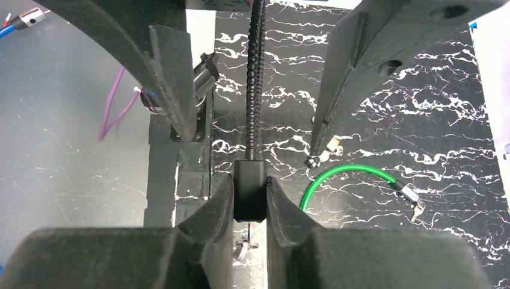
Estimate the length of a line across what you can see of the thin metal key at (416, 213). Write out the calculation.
True size ≈ 5.0 cm
Edge pixels: (413, 222), (422, 201)
Size in the image = √((422 - 413)² + (222 - 201)²) = 23 px
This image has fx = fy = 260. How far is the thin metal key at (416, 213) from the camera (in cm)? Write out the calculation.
Depth = focal length · true size / size in the image = 260 · 5.0 / 23 = 56.5 cm
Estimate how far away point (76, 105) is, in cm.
51.8
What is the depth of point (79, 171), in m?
0.49
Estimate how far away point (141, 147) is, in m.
0.52
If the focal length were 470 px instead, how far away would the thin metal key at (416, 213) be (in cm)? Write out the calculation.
Depth = focal length · true size / size in the image = 470 · 5.0 / 23 = 102.2 cm
